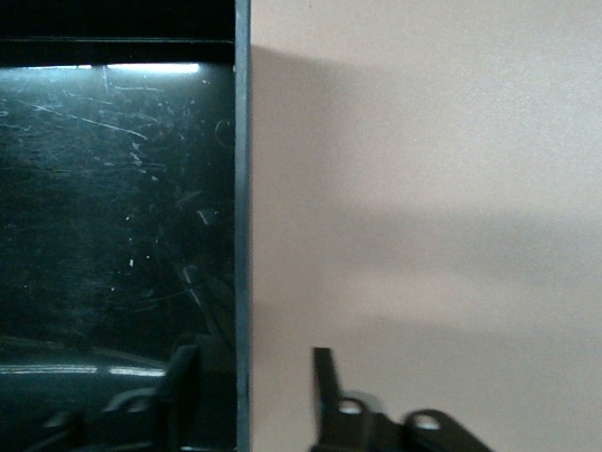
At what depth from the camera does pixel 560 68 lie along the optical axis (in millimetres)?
206

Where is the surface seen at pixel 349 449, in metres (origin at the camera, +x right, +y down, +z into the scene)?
(0.011, 0.049, 0.095)

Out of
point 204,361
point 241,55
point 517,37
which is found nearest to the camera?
point 241,55

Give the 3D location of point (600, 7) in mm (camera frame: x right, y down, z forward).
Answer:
(138, -101, 201)

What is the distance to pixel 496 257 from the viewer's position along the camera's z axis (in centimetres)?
22.4

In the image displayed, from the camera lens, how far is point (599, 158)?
21.5 centimetres

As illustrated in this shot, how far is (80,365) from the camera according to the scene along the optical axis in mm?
232

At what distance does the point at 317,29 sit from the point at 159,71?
0.254 ft

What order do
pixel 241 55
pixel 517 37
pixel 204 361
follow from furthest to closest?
pixel 204 361 → pixel 517 37 → pixel 241 55

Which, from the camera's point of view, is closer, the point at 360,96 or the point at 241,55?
the point at 241,55

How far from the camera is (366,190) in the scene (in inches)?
8.51

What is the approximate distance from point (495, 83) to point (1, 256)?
0.862 ft

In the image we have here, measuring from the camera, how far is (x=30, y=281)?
0.22 meters

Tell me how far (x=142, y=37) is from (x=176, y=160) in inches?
2.32

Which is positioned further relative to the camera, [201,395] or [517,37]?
[201,395]

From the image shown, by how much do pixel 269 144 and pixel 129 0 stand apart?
85 mm

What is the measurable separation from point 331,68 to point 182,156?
0.274 feet

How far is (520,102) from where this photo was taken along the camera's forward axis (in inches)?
8.22

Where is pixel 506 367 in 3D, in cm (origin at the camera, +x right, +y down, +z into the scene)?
(11.0, 7.6, 23.6)

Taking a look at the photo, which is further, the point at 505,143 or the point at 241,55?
the point at 505,143

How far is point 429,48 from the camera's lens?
20.3cm

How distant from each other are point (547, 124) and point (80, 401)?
0.931ft

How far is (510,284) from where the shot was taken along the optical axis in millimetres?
227
